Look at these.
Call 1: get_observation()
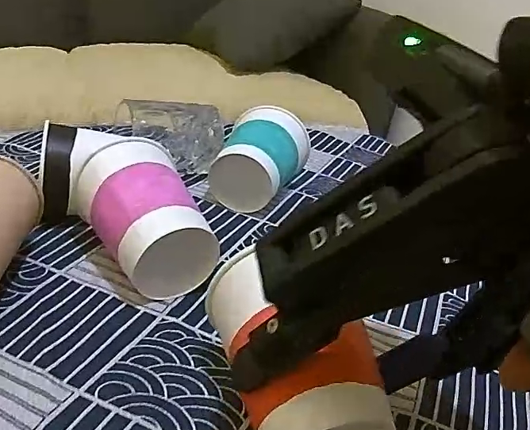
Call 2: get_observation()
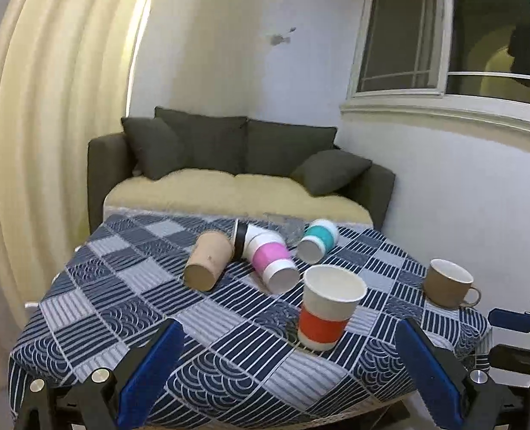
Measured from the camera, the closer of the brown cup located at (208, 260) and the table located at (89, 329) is the table.
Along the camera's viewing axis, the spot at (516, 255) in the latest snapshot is 51 cm out.
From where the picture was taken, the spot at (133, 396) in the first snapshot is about 21 cm away.
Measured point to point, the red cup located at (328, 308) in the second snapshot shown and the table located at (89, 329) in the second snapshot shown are 29 cm apart.
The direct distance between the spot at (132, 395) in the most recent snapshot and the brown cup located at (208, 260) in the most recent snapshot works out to 32 cm.
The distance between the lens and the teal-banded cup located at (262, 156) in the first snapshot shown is 38 cm.
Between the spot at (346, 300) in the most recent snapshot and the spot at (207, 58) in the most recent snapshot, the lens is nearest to the spot at (346, 300) in the most recent snapshot.
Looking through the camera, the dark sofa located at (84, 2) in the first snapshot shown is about 118 cm away.
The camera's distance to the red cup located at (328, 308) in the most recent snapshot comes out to 26 cm.
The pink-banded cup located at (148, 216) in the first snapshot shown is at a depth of 26 cm.
